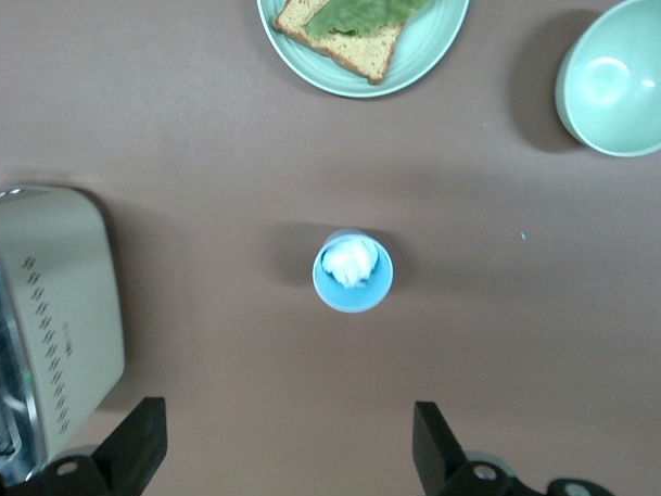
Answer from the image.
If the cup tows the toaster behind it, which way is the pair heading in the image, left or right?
Right
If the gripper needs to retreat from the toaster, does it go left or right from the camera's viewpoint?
Right
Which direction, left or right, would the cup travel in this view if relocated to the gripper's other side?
Left
